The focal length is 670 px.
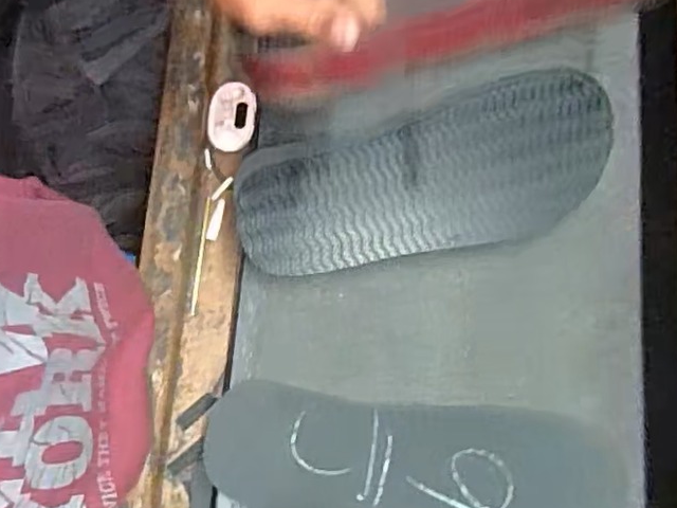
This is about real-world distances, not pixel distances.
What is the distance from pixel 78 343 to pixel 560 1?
0.335 meters

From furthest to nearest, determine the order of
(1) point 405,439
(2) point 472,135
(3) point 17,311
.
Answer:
(2) point 472,135 > (1) point 405,439 > (3) point 17,311

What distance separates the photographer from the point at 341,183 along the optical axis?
0.506 metres

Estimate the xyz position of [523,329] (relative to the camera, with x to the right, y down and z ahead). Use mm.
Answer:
(136, 57, 509)

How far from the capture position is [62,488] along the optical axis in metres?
0.389

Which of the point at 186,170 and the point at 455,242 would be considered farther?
the point at 186,170

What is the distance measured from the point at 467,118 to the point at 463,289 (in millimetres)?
131

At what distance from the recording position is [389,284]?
20.36 inches

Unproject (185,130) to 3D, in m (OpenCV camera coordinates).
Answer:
(-0.129, -0.102, 0.563)

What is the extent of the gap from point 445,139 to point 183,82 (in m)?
0.227

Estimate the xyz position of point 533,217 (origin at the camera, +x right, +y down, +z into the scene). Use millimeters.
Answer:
(144, -26, 514)

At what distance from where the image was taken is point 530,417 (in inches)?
19.21

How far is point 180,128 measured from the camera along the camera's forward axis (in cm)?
56.3

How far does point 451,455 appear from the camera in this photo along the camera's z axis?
47.3 centimetres

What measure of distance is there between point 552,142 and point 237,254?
0.877 ft

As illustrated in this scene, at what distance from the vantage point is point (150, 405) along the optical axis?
50.1cm

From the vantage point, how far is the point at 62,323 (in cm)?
39.7

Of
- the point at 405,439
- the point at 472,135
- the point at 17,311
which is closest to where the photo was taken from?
the point at 17,311

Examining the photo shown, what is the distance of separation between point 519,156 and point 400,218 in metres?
0.105

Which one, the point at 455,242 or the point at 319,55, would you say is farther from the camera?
the point at 455,242

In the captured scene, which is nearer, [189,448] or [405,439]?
[405,439]

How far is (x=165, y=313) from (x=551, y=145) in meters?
0.324

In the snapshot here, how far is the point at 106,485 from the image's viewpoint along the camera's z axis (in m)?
0.426
